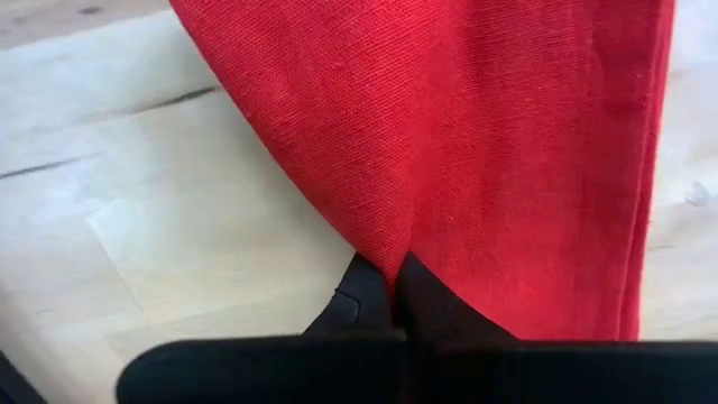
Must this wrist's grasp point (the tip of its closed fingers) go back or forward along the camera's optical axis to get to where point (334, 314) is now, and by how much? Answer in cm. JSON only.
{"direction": "back", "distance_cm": 4.3}

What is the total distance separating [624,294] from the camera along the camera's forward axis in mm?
124

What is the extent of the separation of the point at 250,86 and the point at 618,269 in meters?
0.126

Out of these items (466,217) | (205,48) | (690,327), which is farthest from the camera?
(690,327)

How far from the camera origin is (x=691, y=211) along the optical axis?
123 mm

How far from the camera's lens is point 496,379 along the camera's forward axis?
1.56 inches

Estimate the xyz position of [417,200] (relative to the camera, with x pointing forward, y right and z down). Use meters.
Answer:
(0.104, 0.016, -0.001)

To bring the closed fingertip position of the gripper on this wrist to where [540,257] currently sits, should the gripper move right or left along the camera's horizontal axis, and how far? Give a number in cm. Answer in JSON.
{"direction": "right", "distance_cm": 4.8}

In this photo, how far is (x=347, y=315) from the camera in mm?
66

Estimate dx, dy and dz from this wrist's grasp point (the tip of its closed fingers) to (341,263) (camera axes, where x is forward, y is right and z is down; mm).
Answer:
(11, -17, 0)

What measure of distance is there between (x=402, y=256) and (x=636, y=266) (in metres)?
0.085

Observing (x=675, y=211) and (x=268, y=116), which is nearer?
(x=268, y=116)

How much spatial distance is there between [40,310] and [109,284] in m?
0.026

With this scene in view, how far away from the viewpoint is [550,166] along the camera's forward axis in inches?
4.22

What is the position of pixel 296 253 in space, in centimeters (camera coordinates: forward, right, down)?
(11.8, -2.1, 1.5)

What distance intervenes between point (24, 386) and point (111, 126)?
0.351 feet

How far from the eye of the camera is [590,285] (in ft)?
0.400

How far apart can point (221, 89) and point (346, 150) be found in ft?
0.124

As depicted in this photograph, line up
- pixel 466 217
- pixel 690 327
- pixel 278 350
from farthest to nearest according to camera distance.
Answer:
pixel 690 327, pixel 466 217, pixel 278 350

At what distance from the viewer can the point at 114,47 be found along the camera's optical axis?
3.55 inches

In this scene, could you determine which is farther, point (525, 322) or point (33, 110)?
point (525, 322)

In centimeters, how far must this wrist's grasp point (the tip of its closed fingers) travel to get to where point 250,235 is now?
4.6

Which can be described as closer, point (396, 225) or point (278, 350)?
point (278, 350)

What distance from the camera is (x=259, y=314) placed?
4.99 inches

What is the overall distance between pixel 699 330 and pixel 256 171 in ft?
0.604

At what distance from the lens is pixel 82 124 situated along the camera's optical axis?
9.7cm

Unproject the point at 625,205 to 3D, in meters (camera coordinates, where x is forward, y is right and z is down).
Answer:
(0.110, 0.080, 0.000)
